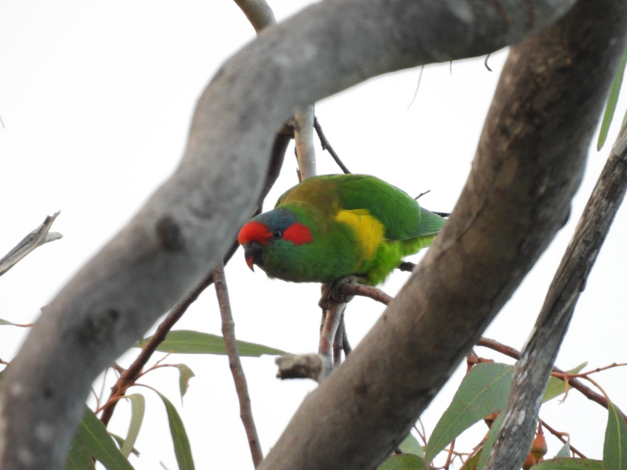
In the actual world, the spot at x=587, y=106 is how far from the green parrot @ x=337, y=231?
39.5 cm

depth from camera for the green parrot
72.3 cm

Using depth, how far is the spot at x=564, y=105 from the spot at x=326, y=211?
40.9 cm

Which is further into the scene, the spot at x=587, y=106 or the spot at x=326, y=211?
The spot at x=326, y=211

